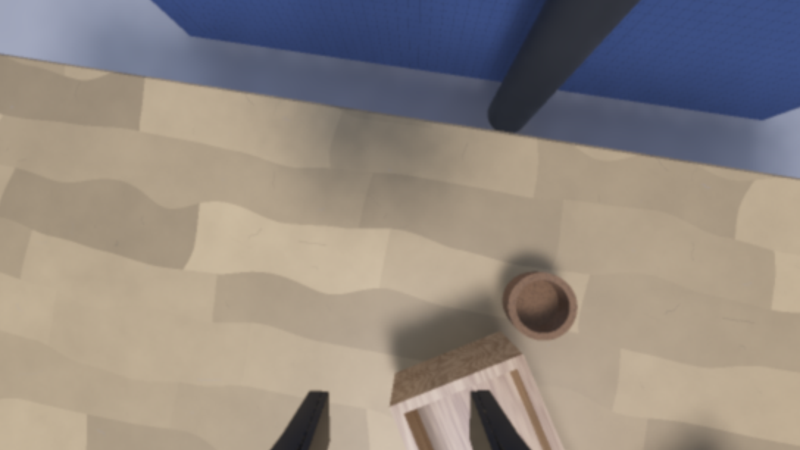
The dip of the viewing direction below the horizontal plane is 86 degrees.
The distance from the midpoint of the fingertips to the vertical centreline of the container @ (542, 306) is 3 inches.
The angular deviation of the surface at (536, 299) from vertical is 90 degrees.
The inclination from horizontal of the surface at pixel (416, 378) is 90 degrees.
